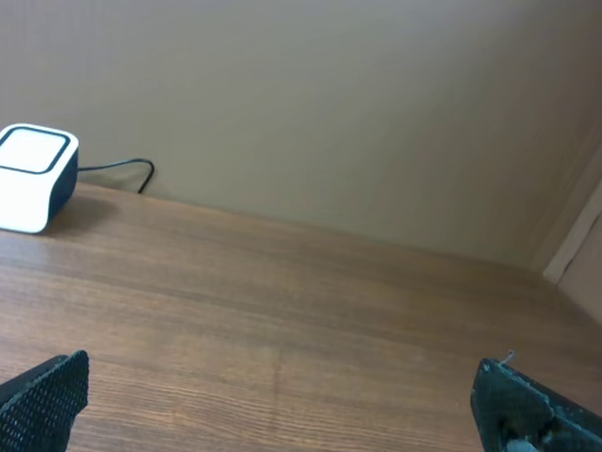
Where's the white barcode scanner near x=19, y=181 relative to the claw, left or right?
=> left
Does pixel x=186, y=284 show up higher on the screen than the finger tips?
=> yes
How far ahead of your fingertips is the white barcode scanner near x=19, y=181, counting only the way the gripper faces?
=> 34.6 cm
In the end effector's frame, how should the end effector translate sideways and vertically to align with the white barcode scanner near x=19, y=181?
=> left 27.9 cm / down 6.7 cm
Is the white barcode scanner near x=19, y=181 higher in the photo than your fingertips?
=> yes
